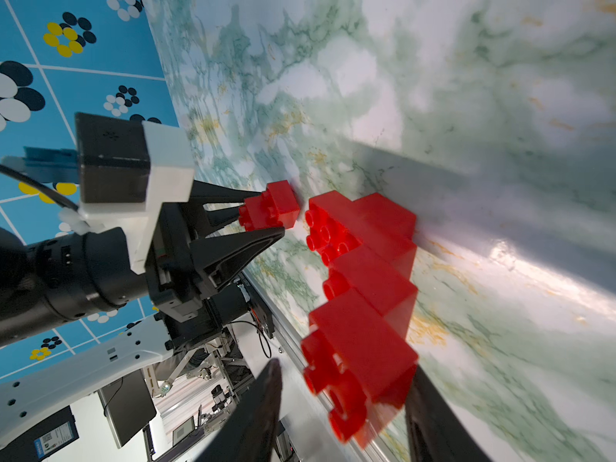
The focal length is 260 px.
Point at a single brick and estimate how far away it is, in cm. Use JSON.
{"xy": [271, 204], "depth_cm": 22.5}
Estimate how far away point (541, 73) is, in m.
0.082
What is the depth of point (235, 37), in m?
0.215
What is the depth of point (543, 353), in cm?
10.9
